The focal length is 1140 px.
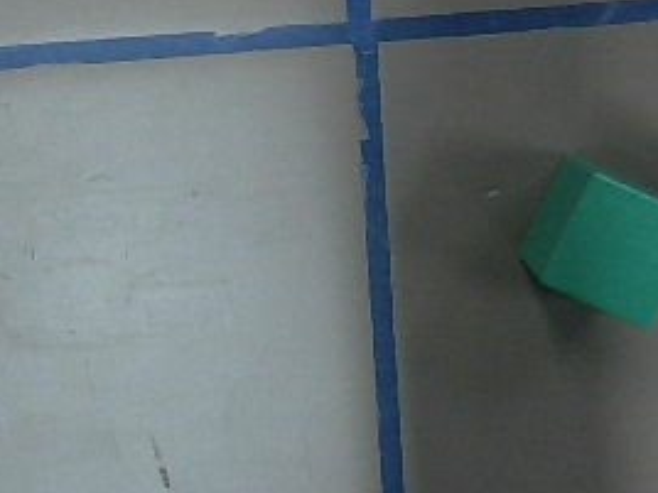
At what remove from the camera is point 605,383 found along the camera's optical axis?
0.521 metres

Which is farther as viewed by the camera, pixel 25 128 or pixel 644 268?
pixel 25 128

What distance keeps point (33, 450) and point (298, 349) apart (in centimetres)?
13.0

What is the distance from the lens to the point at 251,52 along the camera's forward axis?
1.582ft

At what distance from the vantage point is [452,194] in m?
0.499

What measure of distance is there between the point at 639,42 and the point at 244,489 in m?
0.265

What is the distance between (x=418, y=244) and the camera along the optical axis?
504 millimetres

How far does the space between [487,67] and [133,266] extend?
0.177 m

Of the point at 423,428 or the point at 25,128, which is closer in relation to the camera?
the point at 25,128

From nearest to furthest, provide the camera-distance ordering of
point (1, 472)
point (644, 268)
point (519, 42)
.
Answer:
point (644, 268)
point (519, 42)
point (1, 472)

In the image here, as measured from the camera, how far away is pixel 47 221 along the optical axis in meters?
0.497

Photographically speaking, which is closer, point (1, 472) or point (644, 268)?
point (644, 268)

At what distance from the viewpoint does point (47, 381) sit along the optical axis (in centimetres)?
51.4

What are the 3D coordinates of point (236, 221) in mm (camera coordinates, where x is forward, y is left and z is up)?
(500, 41, 11)

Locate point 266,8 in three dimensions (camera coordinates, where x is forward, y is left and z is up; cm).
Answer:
(47.8, 2.7, 10.1)

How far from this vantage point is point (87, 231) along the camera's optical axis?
499 millimetres

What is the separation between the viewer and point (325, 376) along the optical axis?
517 millimetres

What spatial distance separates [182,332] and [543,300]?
16.1cm

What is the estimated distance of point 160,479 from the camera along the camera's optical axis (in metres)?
0.527

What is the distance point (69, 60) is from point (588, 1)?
0.222 meters

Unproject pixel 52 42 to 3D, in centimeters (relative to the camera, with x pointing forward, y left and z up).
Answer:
(47.8, 11.8, 8.7)

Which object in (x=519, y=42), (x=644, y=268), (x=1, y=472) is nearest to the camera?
(x=644, y=268)

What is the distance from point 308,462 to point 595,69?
0.710ft
